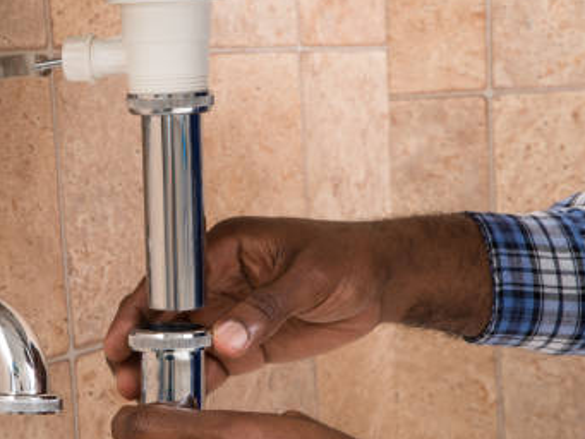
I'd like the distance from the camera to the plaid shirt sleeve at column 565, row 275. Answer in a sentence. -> The depth of the plaid shirt sleeve at column 565, row 275 is 113.0 cm.
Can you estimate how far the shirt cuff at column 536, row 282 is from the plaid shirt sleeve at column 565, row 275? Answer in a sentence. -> Measured in 3D, the distance from the plaid shirt sleeve at column 565, row 275 to the shirt cuff at column 536, row 282 is 2.2 cm.
